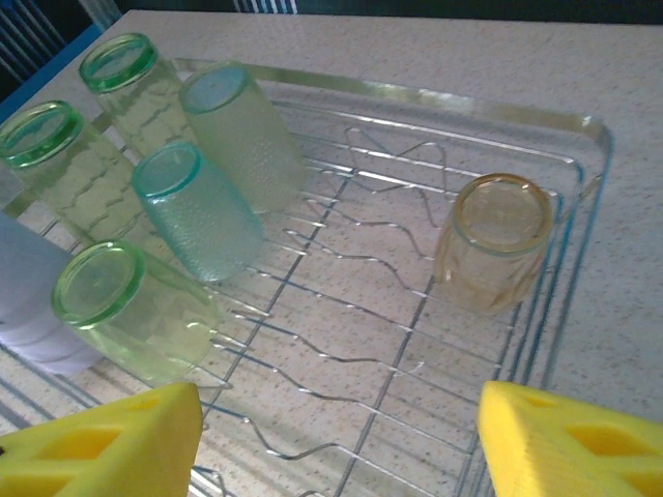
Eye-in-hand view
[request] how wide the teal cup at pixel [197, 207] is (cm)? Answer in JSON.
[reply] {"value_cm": 6.5}
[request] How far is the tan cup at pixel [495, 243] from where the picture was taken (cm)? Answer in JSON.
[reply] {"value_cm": 23.0}
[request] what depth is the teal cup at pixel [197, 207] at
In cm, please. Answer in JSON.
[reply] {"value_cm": 28.7}
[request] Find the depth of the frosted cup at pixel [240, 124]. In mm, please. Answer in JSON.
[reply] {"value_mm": 304}
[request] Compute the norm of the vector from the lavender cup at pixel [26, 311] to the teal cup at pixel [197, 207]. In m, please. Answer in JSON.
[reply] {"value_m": 0.133}
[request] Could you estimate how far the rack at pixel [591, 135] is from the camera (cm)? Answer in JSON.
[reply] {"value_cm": 25.0}
